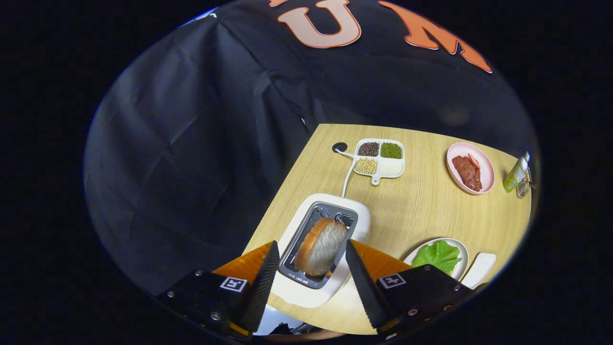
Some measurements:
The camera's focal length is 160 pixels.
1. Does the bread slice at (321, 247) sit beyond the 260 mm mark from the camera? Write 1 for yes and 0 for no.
0
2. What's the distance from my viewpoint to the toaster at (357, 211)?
about 223 mm
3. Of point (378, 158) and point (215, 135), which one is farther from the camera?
point (215, 135)
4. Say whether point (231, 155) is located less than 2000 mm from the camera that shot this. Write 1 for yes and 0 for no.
1
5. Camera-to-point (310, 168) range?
about 545 mm
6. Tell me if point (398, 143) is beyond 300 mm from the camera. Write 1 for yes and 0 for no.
1
